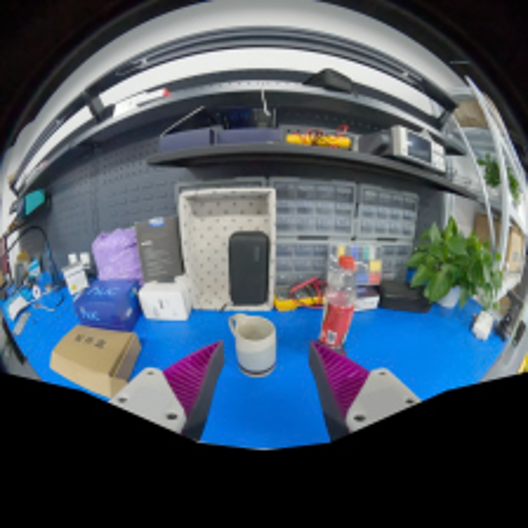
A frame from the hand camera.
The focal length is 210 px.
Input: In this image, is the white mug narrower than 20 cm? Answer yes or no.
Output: Yes.
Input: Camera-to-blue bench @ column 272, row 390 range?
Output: 34.2 cm.
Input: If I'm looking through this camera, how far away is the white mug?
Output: 34.1 cm.
